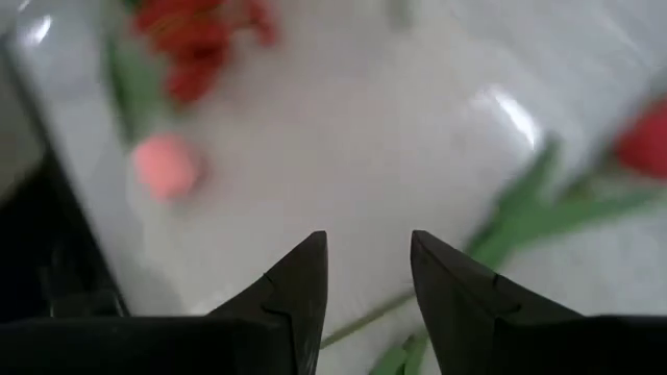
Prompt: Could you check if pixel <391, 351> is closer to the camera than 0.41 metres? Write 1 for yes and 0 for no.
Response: 1

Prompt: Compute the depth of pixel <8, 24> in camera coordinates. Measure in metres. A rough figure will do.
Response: 0.33 metres.

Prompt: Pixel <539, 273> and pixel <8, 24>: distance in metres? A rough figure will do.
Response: 0.50 metres.

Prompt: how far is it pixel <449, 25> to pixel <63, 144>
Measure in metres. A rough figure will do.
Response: 0.33 metres.

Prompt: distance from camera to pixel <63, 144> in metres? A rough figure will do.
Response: 0.30 metres.

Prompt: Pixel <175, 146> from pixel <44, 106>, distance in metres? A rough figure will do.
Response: 0.19 metres.

